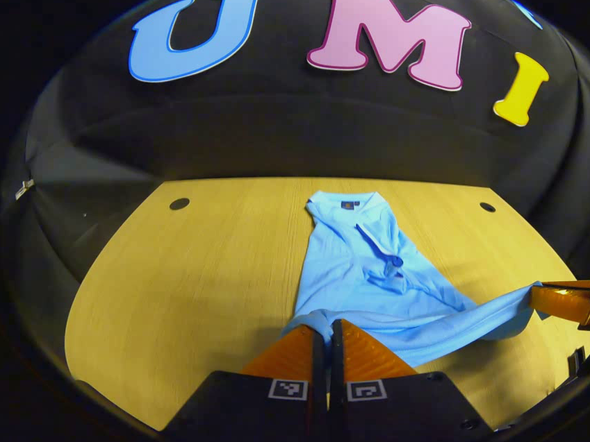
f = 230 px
is the camera less than 20 cm away from the spot at pixel (378, 243)
(yes/no)
no
Could you tell me how far apart the spot at pixel (437, 131) and the spot at pixel (458, 225) really are? Measure in centimetres. Tell me briefly.
Straight line: 26.7 cm.
nearer the camera? the spot at pixel (437, 131) or the spot at pixel (338, 330)
Tell me briefly.
the spot at pixel (338, 330)
